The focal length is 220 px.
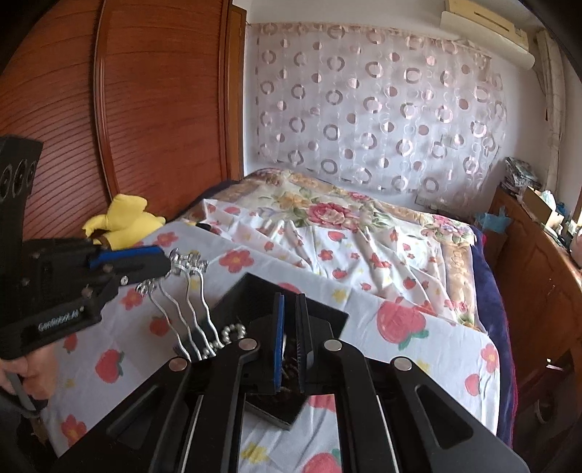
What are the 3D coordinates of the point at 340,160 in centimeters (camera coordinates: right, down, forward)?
(43.7, -67.1, 186.5)

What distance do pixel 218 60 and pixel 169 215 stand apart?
85.3 centimetres

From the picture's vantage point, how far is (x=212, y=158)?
3.719 ft

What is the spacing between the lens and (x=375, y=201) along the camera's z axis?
118.9cm

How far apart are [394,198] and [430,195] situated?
0.34 meters

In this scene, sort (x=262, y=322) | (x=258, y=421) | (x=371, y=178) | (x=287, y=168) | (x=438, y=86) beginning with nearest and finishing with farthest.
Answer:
(x=262, y=322), (x=258, y=421), (x=438, y=86), (x=371, y=178), (x=287, y=168)

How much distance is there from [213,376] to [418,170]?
6.537 ft

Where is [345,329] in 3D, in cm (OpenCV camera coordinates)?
(6.9, 11.6, 25.9)

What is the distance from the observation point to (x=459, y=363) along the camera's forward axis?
0.20 m

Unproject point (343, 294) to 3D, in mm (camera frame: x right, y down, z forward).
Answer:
(75, 82, 306)

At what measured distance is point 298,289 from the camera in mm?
312

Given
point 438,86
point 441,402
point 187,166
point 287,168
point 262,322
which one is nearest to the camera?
point 441,402

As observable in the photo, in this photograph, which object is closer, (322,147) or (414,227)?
(414,227)

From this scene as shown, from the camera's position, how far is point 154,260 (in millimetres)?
131

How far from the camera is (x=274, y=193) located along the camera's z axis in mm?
1142

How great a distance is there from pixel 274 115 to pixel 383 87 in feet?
3.31

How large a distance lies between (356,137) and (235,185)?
1139 mm

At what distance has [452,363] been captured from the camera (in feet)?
0.66

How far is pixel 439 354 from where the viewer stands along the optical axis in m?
0.21

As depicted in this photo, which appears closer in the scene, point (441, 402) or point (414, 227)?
point (441, 402)

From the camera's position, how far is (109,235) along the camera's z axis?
528mm

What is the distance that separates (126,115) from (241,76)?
157.0 centimetres

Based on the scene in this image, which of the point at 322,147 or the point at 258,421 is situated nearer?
the point at 258,421
